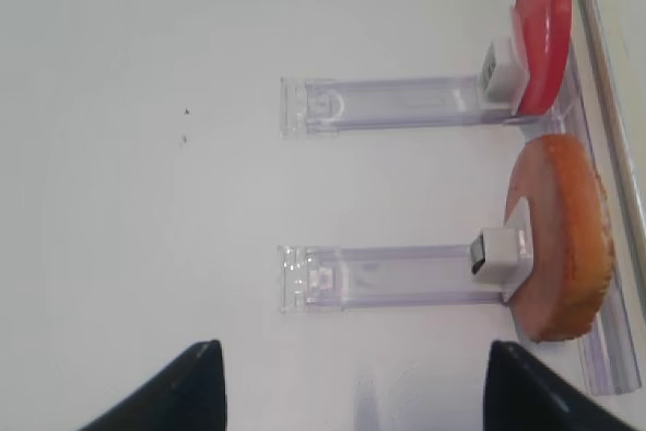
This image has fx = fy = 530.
the tomato slice horizontal side vs hand ... Right
approach-axis distance from fingertips to the tomato slice ... 8 in
gripper line to the tomato slice, vertical (wrist cam) ... 3 in up
